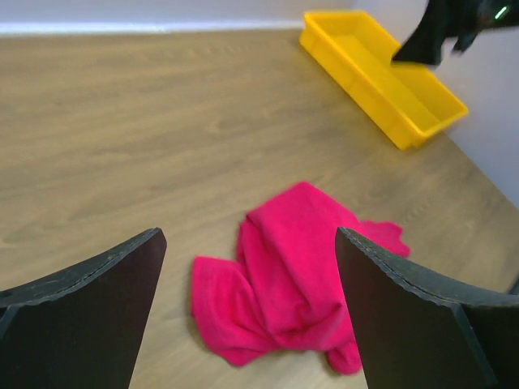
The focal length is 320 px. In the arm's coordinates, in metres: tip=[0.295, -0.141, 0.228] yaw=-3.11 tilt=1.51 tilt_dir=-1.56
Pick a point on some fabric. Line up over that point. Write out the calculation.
Fabric: at (269, 300)
Where the gripper would land: (181, 334)
Offset right in the picture ≈ 0.075 m
Offset up in the picture ≈ 0.027 m
Picture right, in the arm's axes = (cos(yaw), sin(yaw)) = (cos(-3.11), sin(-3.11)) = (-1.000, -0.032)
Picture up, in the arm's axes = (-sin(yaw), cos(yaw)) = (0.032, -1.000)
Move = offset right × picture right + offset up × picture up = 0.075 × (-1.000, -0.032) + 0.027 × (0.032, -1.000) = (-0.074, -0.029) m
Goal = tip + move = (0.295, -0.141) + (-0.074, -0.029) = (0.221, -0.170) m
Length of the move = √((-0.074)² + (-0.029)²) = 0.079 m
Lined up already (within 0.02 m)? 0.079 ≥ 0.02, so no
